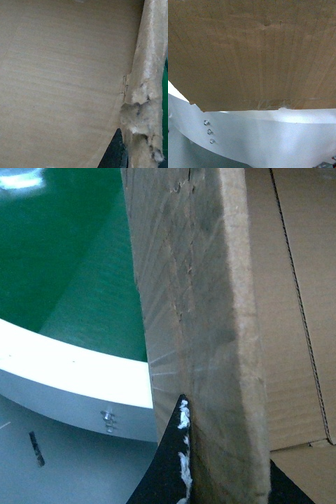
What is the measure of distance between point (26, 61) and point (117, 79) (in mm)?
111

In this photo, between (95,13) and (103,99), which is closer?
(103,99)

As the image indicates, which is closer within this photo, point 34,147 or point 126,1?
point 34,147

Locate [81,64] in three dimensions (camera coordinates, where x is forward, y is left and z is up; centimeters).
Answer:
(28.1, 0.3, 2.3)

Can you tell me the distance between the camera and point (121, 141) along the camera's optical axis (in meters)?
0.079

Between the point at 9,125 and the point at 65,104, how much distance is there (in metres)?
0.062

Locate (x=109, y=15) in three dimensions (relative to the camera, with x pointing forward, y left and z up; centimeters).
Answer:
(30.2, -3.3, 9.0)

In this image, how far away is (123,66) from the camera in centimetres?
27.6

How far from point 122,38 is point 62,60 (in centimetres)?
8.0

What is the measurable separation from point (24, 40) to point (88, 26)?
0.269ft

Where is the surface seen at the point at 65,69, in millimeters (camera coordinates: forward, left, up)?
(281, 22, 17)

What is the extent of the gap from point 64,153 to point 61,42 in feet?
0.435

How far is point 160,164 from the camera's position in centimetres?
7.2

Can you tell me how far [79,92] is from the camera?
0.881ft

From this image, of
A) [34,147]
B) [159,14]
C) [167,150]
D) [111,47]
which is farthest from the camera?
[167,150]

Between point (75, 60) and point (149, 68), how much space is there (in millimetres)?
208

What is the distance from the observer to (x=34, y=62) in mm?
286

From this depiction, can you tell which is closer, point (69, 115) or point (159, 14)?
point (159, 14)

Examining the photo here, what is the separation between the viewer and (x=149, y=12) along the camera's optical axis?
95 millimetres

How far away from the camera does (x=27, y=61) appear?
0.942ft

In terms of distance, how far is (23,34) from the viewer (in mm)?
302

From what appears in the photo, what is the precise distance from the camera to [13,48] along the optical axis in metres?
0.295

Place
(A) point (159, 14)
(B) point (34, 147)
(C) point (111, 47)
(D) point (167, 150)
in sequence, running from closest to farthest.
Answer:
(A) point (159, 14), (B) point (34, 147), (C) point (111, 47), (D) point (167, 150)
